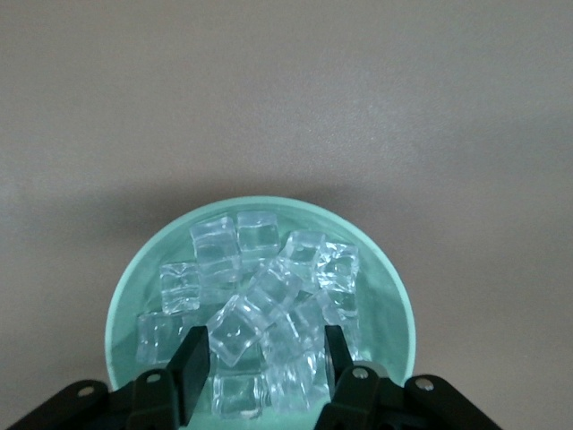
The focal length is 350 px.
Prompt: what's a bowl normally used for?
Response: It's used to hold food or other loose items.

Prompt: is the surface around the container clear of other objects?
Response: Yes, apart from the gripper there's nothing else on it in view.

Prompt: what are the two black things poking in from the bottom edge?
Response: the gripper's fingers

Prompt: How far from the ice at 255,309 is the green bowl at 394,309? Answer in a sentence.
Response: The real-world distance between the green bowl at 394,309 and the ice at 255,309 is approximately 6.7 centimetres.

